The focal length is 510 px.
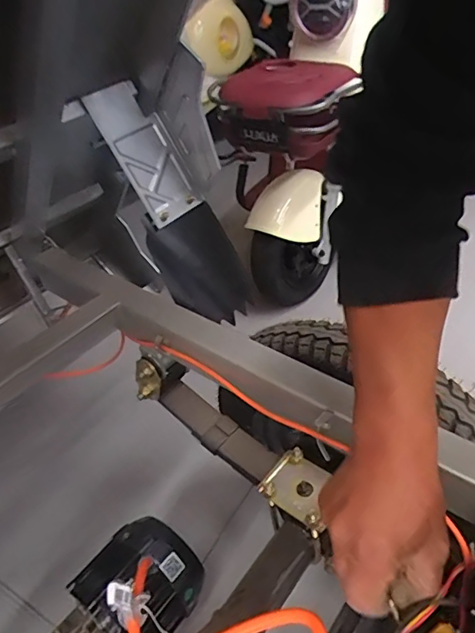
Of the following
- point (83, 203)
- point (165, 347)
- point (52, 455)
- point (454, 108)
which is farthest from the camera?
point (52, 455)

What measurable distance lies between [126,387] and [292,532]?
0.79m

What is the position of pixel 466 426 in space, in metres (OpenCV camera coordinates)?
(0.262, 0.126, 0.579)

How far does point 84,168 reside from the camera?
932mm

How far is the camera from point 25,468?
4.117 feet

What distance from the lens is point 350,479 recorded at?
0.38 metres

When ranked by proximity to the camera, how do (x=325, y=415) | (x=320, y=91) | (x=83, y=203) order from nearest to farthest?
(x=325, y=415)
(x=83, y=203)
(x=320, y=91)

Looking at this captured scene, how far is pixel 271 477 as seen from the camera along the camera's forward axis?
26.46 inches

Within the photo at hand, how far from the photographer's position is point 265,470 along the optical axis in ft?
2.32

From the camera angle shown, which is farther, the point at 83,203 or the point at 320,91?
the point at 320,91

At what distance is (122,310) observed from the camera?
0.68 m

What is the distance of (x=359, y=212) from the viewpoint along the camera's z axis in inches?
14.28

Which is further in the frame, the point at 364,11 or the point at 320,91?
the point at 364,11

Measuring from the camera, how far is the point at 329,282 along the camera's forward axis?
155.7cm

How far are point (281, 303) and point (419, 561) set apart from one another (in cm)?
113.0

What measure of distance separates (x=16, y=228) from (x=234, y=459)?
0.57 metres

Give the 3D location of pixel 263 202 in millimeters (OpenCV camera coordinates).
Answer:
(70, -310, 1378)

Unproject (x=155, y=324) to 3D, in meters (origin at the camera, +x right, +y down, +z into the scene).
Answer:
(-0.112, 0.011, 0.692)

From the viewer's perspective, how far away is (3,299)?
108.6 centimetres

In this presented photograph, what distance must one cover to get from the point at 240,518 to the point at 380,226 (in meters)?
0.81

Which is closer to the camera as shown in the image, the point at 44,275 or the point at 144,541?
the point at 144,541

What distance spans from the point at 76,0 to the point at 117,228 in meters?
0.63

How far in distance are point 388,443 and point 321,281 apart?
1.20m
